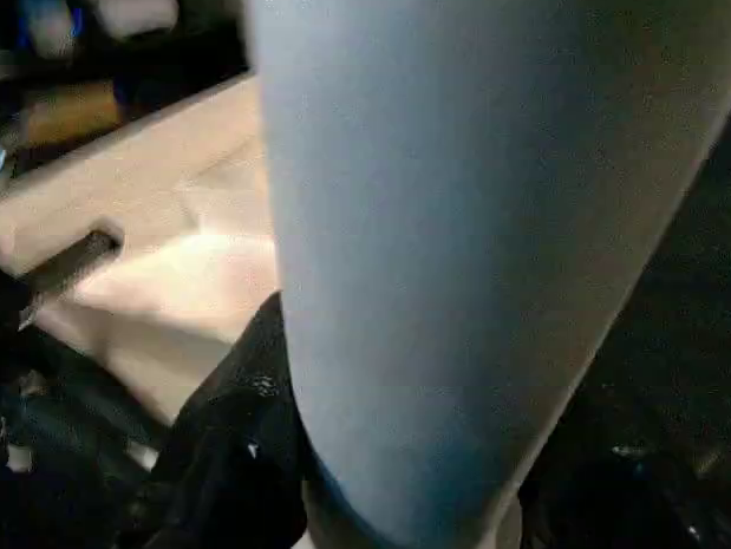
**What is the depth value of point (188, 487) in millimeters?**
61 millimeters

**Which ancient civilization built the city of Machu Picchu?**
Machu Picchu was built by the Inca in the 15th century.

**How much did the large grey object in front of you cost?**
I can't tell from the photo.

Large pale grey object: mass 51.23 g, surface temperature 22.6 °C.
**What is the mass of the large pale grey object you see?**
51.23 g

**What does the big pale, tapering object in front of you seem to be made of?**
It seems to be made of smooth plastic or something similar, though the blur makes it hard to be certain.

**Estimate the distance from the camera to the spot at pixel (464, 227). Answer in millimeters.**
44 millimeters

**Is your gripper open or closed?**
I can't tell from this view.

